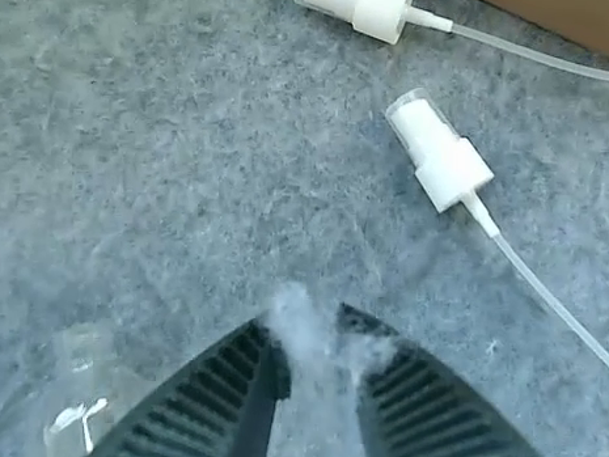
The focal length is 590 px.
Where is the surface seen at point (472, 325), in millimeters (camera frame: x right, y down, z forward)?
(59, 34, 207)

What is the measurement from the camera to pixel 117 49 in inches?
8.90

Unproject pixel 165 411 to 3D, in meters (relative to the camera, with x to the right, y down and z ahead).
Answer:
(-0.023, 0.030, 0.097)

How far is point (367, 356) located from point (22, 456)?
6.56 inches

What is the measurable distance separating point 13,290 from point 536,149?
19.6cm

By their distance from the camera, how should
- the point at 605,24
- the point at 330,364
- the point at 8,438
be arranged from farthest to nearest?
1. the point at 8,438
2. the point at 605,24
3. the point at 330,364

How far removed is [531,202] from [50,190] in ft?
0.575

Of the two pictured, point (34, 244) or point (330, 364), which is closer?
point (330, 364)

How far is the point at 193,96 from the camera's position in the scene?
0.728ft

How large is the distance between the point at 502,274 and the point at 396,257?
0.038 meters

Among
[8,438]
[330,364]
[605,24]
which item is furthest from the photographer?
[8,438]

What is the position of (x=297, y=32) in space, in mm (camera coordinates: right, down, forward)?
(-2, -73, 221)

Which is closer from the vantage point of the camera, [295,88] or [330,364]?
[330,364]

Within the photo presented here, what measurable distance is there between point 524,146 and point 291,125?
0.278ft

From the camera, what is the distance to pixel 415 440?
88mm

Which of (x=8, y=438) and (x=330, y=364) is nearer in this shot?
(x=330, y=364)

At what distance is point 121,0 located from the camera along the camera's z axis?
8.97 inches

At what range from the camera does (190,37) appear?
224mm

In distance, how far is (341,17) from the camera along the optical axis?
0.214 metres

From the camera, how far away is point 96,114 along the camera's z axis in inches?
8.83

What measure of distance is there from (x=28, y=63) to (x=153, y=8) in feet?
0.170

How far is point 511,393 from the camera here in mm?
204

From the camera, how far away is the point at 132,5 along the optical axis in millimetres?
227
